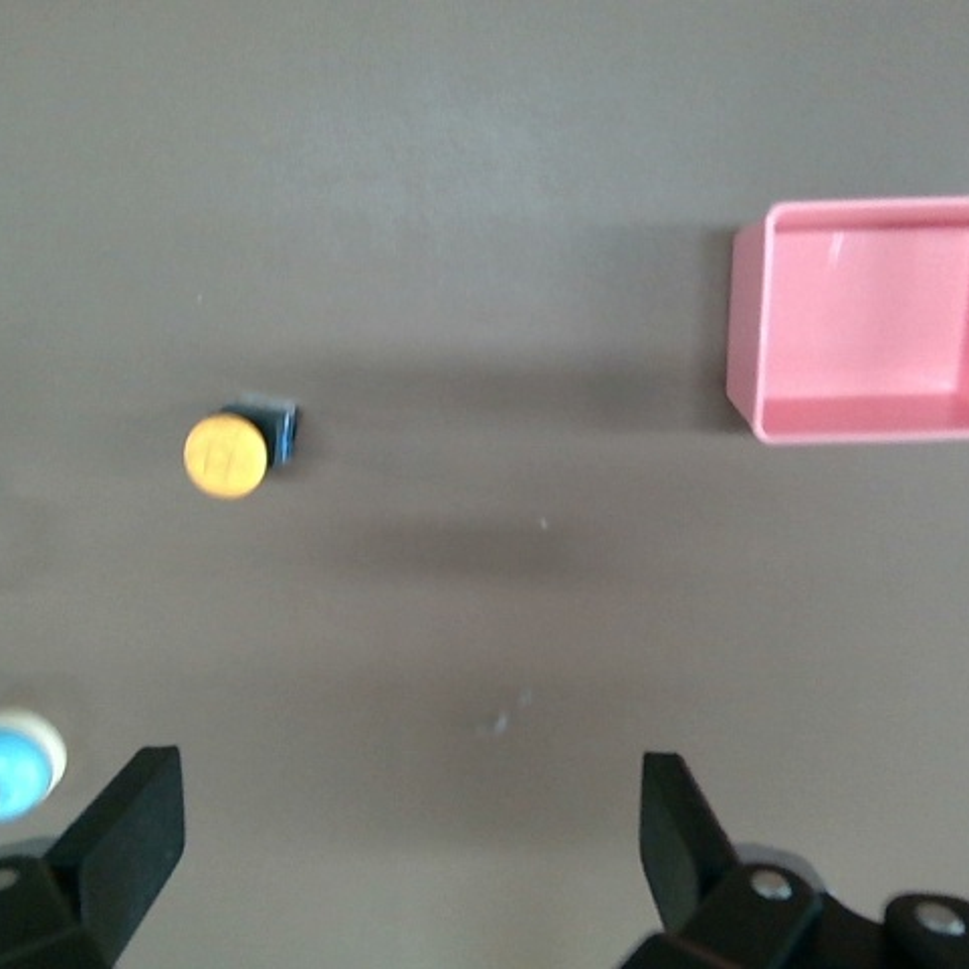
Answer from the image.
How far would my fingertips travel in a straight line to get to the yellow cap @ (x=227, y=455)? [centimeters] Digits only. Answer: 24.1
In the gripper's own frame, what's the up/down move from the current aim to the pink-red box @ (x=895, y=317)? [centimeters] Digits only. Use signs: + is up. Answer: 12.1
To center the gripper on the pink-red box @ (x=895, y=317), go left or right? Answer: right
If the gripper moves 40cm in the direction it points, is it still short of the pink-red box @ (x=895, y=317), or not? Answer: No.
